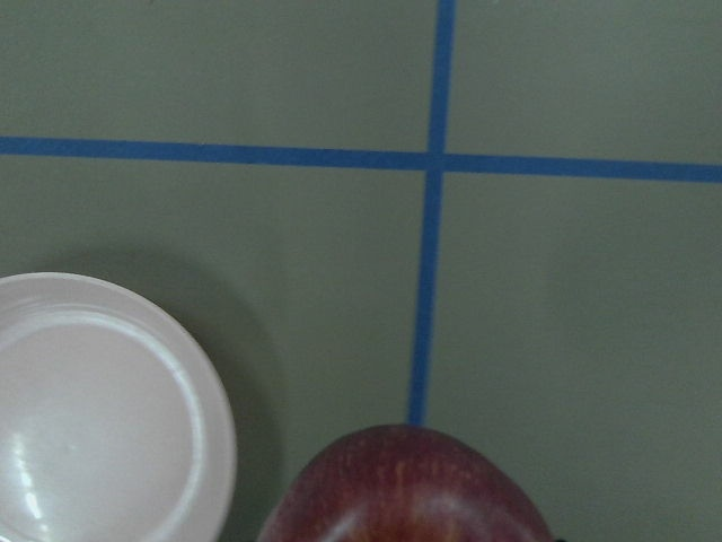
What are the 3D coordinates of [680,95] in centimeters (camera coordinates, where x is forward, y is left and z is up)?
(28.8, -17.6, 9.8)

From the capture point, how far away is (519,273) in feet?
0.956

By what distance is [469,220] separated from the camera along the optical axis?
0.291 meters

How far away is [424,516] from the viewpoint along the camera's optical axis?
0.149m

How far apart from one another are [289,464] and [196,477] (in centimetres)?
5.2

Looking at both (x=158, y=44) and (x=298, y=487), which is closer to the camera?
(x=298, y=487)

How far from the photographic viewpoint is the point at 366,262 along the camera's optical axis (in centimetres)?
29.2

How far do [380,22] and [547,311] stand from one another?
18.5 centimetres

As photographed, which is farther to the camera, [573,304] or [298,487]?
[573,304]

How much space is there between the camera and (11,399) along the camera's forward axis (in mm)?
293

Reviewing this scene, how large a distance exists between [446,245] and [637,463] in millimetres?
163

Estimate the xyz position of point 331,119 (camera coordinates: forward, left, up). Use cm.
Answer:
(29.1, 1.7, 8.6)

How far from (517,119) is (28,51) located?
0.904ft

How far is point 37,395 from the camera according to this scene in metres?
0.293

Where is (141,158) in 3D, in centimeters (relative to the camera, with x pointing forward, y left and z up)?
(29.3, 12.3, 6.4)

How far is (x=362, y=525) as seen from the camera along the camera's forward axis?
14.8 cm

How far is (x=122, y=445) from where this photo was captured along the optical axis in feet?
0.963

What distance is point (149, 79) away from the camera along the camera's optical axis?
0.957ft

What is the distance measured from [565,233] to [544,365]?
0.074 m
